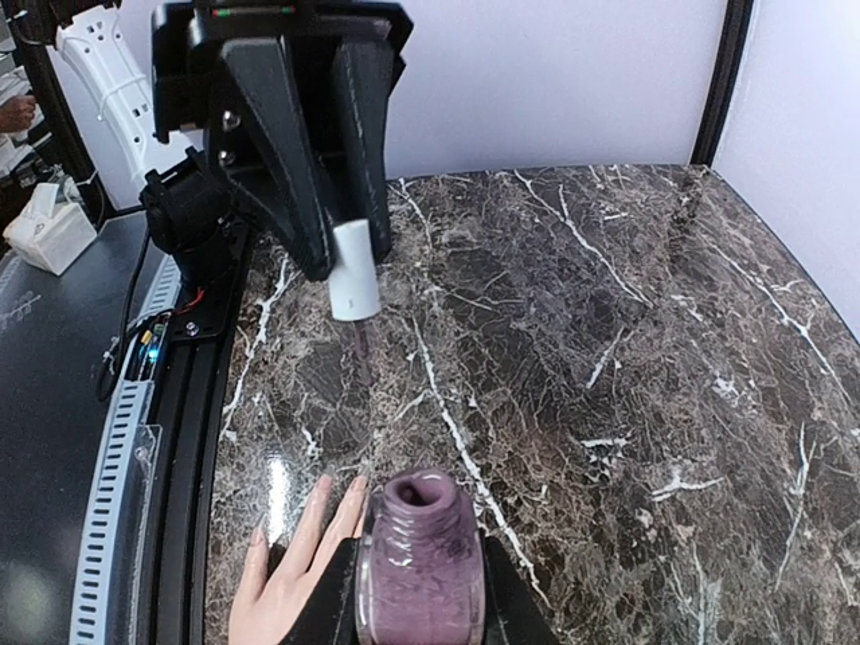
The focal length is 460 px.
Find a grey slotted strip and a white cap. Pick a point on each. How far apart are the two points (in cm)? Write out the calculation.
Grey slotted strip: at (129, 402), depth ≈ 38.5 cm
White cap: at (354, 289), depth ≈ 14.1 cm
Offset in the image plane ≈ 27.4 cm
Depth offset = 38.5 - 14.1 = 24.4 cm
Total distance = sqrt(offset in the image plane^2 + depth offset^2) = sqrt(27.4^2 + 24.4^2) = 36.7 cm
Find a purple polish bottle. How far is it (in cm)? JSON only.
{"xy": [419, 587], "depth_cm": 6.3}
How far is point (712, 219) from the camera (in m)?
0.538
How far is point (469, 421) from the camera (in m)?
0.365
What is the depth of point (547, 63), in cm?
56.4
